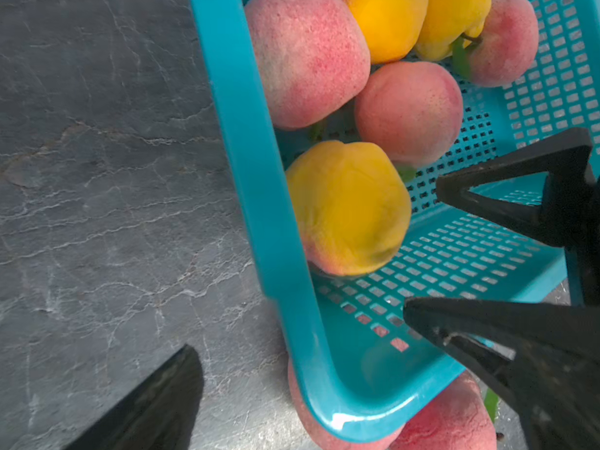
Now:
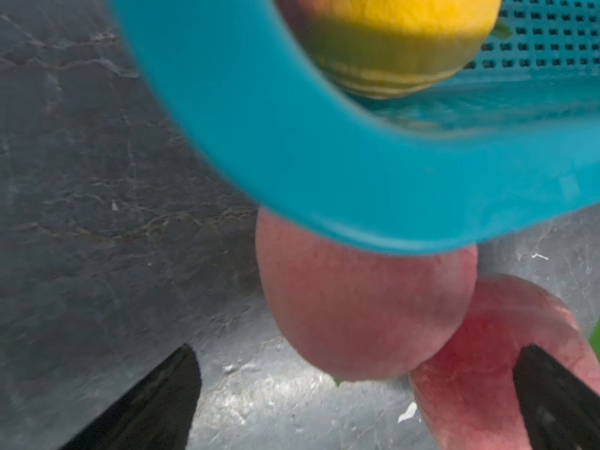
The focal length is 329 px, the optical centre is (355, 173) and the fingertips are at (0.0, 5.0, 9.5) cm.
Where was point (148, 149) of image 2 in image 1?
[215, 337]
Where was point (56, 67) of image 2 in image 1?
[160, 304]
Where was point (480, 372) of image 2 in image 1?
[423, 436]
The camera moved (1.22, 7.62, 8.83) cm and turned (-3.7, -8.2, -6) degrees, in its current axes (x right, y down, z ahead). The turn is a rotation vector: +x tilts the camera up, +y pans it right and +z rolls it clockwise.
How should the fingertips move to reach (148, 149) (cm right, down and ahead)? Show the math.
Same point in image 1: (215, 337)
Lens distortion: small, but non-square pixels can throw off triangulation
Depth ≈ 11.6 cm
Right of the camera = (x - centre x) · depth / focal length = (148 - 355) · 11.6 / 329 = -7.3 cm
Down from the camera = (y - centre y) · depth / focal length = (149 - 173) · 11.6 / 329 = -0.8 cm
Offset = (right, down, depth) - fingertips = (-7.3, -0.8, 11.6) - (0.0, 5.0, 9.5) = (-7.3, -5.8, 2.1) cm
If I closed now, would that point be between the fingertips? no
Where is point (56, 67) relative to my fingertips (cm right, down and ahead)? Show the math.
Same point in image 1: (160, 304)
Lens distortion: small, but non-square pixels can throw off triangulation
Depth ≈ 10.6 cm
Right of the camera ≈ -9.7 cm
Down from the camera ≈ -3.2 cm
Offset = (right, down, depth) - fingertips = (-9.7, -3.2, 10.6) - (0.0, 5.0, 9.5) = (-9.7, -8.2, 1.1) cm
If I closed now, would that point be between the fingertips? no
